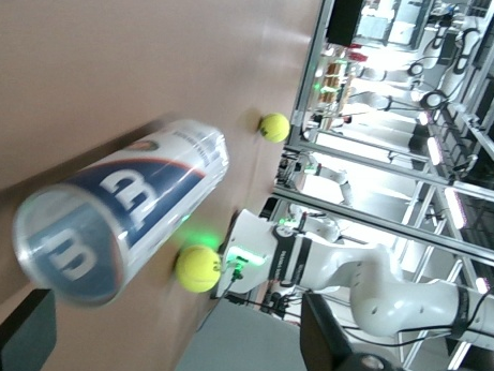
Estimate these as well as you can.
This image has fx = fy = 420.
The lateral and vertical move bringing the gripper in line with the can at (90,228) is 53 mm to the left and 18 mm up.
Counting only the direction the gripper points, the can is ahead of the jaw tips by 66 mm.
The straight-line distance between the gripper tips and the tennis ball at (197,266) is 424 mm.
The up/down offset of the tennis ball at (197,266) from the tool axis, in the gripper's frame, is 123 mm down.
